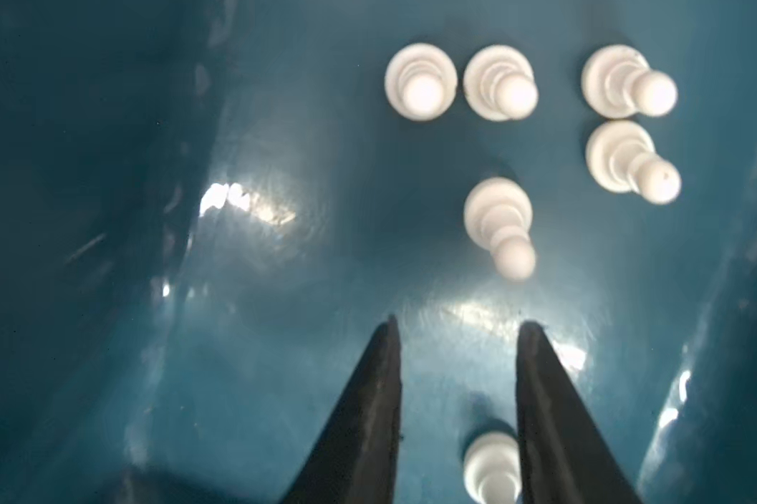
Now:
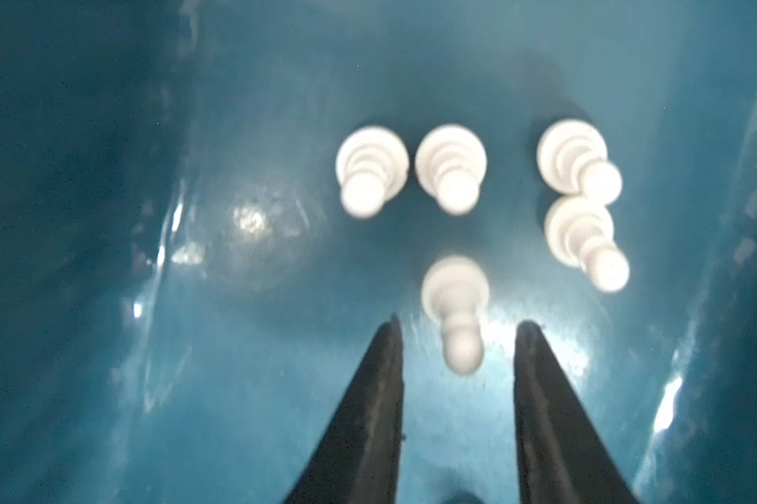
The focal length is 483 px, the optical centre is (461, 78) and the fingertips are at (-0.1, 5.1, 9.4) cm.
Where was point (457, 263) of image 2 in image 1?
[501, 183]
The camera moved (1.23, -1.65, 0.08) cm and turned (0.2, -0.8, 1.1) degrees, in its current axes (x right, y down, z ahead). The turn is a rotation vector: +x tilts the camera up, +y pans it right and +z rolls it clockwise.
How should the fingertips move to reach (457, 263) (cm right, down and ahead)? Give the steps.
Match in image 1: (501, 183)
Lens distortion: small
Without the rotation = (501, 183) rotated by (-0.2, 0.8, -1.1) degrees = (510, 184)
Parallax in y = 184 - 263 = -79 px
Pixels from centre = 184 - 78 = 106 px
Depth = (focal length * move down - pixels from centre * move ahead) / parallax = (483 * (-1.65) - 106 * 0.08) / (-79) = (-796.95 - 8.48) / (-79) = -805.43 / (-79) = 10.2 cm
Right of the camera: about -0.1 cm
Down from the camera: about 3.7 cm
From the fingertips = (right, down, depth) - fingertips = (-0.1, 3.7, 10.2) - (-0.1, 5.1, 9.4) = (0.0, -1.4, 0.8) cm
If I closed now, would that point be between the fingertips? maybe
